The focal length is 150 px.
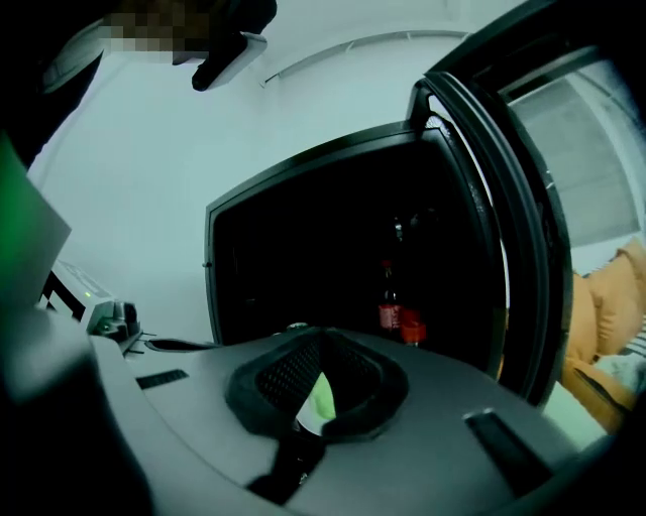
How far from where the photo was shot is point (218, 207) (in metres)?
0.230

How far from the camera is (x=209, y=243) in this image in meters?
0.231

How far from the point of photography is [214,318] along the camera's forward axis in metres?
0.213

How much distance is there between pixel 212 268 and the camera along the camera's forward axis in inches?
8.84
